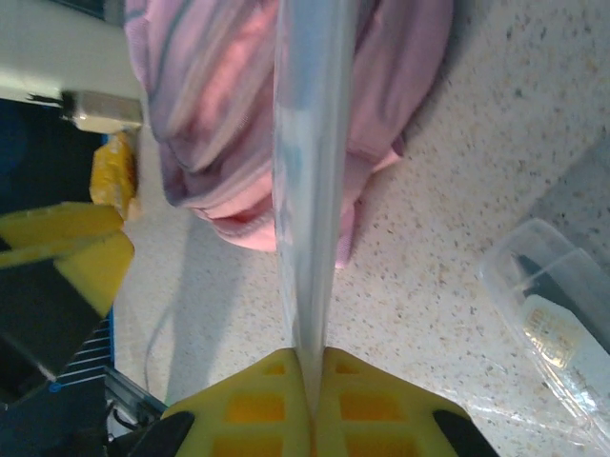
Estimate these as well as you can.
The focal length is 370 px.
Question: Checking: how far is the case at pixel (553, 324) from the bag at pixel (228, 105)? Give it in millimetres.
Answer: 216

Question: Check if the case at pixel (553, 324) is closer to camera than point (312, 195). (Y/N)
Answer: N

Question: Find the distance between the bag at pixel (228, 105) and the camera. Give it in millimetres.
Answer: 236

Question: Depth to point (568, 232), please. Give it in millimetres.
Answer: 171

Question: Taking depth into account, what's the distance between point (496, 422) and point (265, 158)? Give it in millimetres.
Answer: 192

Question: Tell me the distance from the viewpoint to point (265, 158). Give it in millimetres.
Answer: 218

